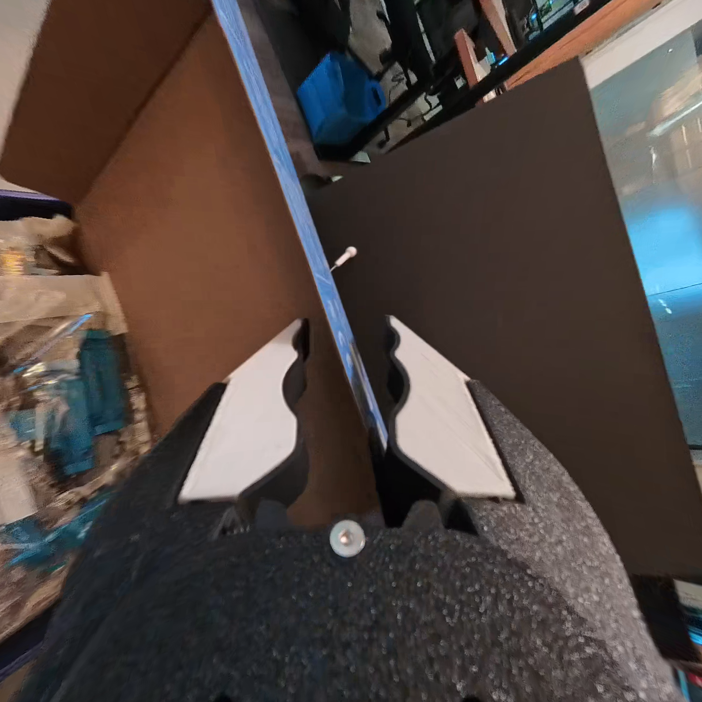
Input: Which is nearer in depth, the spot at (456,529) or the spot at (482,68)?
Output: the spot at (456,529)
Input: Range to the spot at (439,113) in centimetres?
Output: 111.1 cm
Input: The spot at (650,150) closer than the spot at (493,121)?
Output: no
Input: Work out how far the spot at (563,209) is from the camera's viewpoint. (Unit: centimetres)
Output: 24.3 cm
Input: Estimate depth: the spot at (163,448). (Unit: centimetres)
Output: 7.2 cm
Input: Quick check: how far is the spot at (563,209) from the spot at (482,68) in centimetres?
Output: 152.5 cm
